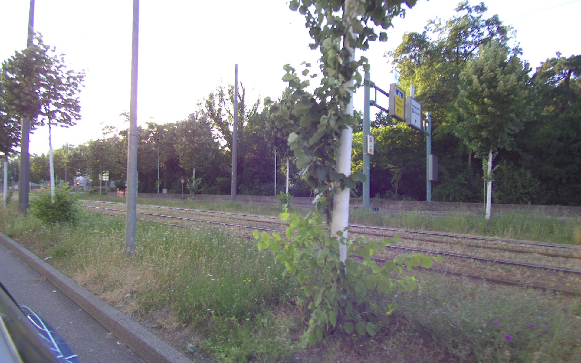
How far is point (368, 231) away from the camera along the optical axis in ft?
31.6

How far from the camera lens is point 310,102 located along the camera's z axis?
274cm

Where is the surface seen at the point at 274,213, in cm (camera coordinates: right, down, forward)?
(-55, 161, 1524)

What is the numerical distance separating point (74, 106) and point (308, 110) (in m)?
9.51

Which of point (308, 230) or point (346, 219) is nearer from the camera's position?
point (308, 230)

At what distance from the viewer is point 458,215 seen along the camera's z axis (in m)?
10.4

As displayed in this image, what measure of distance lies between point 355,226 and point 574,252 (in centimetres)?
607

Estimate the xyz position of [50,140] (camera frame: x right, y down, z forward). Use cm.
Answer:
(-721, -120, 926)

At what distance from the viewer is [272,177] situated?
35690 mm

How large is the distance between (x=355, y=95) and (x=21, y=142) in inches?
757

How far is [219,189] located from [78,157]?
21669 mm

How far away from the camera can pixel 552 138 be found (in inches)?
743

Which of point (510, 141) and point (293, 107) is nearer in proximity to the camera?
point (293, 107)

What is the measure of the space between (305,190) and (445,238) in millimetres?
25304

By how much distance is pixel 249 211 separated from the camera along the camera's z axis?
665 inches

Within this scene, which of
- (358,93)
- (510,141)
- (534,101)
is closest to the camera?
(358,93)

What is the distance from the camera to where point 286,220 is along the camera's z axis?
1290 cm

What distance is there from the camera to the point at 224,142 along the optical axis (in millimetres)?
43398

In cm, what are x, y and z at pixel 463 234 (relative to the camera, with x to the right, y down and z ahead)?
(554, 164, 943)

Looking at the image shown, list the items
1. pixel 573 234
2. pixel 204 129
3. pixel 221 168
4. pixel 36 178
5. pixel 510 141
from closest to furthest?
pixel 573 234
pixel 510 141
pixel 204 129
pixel 221 168
pixel 36 178

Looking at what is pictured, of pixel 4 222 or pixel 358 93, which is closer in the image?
pixel 358 93

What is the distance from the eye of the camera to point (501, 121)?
1101 cm

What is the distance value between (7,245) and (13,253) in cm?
91
